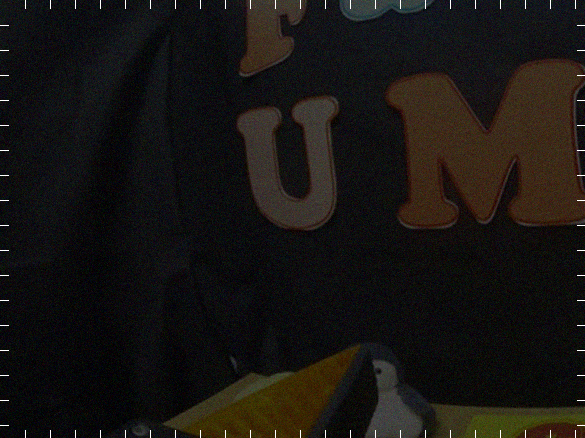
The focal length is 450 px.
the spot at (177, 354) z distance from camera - 1264 millimetres
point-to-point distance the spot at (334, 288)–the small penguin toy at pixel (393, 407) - 401 millimetres
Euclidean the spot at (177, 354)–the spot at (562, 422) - 1040 millimetres
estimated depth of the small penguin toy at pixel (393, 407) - 643 millimetres
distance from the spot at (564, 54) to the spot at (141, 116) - 1150 millimetres
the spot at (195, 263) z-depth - 1297 millimetres
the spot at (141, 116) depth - 1299 millimetres
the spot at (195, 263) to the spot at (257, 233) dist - 254 millimetres
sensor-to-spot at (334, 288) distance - 1009 millimetres
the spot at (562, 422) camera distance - 517 millimetres
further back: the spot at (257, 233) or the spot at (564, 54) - The spot at (257, 233)
